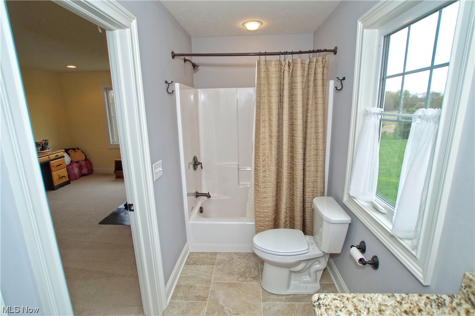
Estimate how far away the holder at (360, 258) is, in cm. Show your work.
Opposite edges: (353, 245), (374, 269)
Actual size ≈ 21.8 cm
Size in pixels = √((374 − 353)² + (269 − 245)²) = 32 px
Focal length ≈ 210 px
Depth = focal length × actual size / size in pixels = 210 × 21.8 / 32 = 143.1 cm
